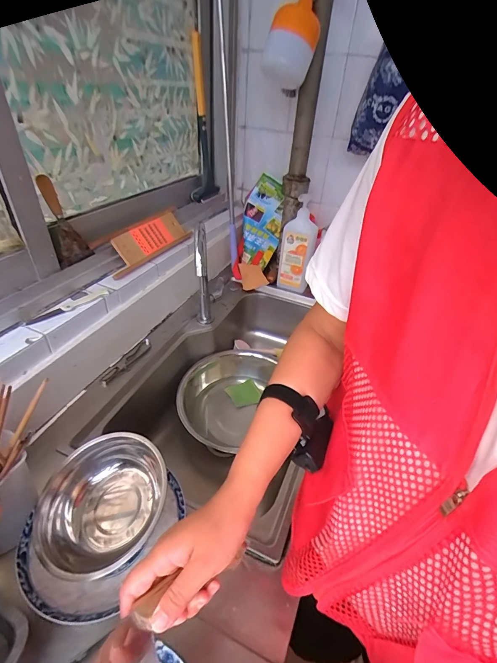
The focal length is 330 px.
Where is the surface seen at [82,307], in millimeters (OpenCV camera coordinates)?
(-341, -49, 686)

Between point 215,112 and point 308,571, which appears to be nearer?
point 308,571

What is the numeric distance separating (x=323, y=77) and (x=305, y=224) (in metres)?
0.379

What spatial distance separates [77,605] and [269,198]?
1.118m

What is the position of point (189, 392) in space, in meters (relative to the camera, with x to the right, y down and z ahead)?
(-0.165, 0.169, 0.928)

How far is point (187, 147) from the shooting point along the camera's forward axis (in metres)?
1.073

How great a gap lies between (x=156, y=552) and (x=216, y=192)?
115.8 centimetres

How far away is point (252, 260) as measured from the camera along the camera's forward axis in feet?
3.892

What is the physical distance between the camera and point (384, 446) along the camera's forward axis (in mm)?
291

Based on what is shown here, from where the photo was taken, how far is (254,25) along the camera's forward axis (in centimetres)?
101.6

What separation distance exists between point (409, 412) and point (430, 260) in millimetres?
116

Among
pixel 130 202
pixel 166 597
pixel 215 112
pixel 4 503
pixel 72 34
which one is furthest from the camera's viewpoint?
pixel 215 112

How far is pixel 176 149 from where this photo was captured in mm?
1028

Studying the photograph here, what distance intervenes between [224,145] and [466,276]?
1151 mm

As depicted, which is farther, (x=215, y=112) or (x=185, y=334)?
(x=215, y=112)

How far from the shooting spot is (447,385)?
0.751ft

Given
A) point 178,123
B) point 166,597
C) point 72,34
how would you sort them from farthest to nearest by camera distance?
point 178,123 > point 72,34 > point 166,597

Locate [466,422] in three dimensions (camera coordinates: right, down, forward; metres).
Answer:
(0.145, 0.060, 0.221)

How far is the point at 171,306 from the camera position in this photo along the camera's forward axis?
0.962 m

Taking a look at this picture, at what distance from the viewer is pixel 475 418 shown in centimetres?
21.6

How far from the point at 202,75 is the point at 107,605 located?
4.236ft

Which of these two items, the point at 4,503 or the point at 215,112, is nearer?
the point at 4,503

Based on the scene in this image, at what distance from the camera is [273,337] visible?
45.31 inches
